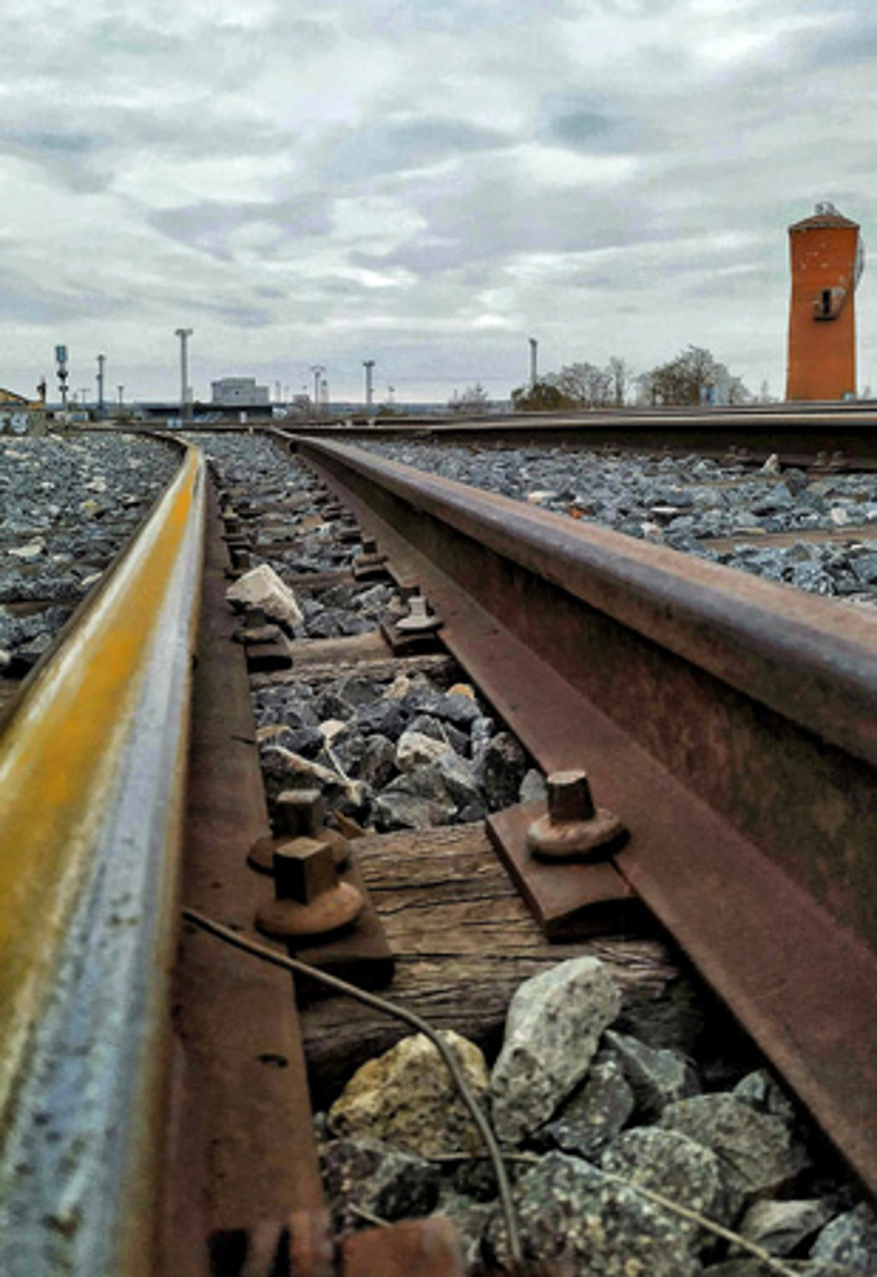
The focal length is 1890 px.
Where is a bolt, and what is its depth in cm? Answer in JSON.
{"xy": [307, 895], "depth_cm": 106.4}
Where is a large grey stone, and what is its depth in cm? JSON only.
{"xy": [549, 1042], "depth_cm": 99.6}
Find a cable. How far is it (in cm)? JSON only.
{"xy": [404, 1020], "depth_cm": 97.6}
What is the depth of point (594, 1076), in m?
0.990
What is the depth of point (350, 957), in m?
1.044
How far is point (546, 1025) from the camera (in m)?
1.000
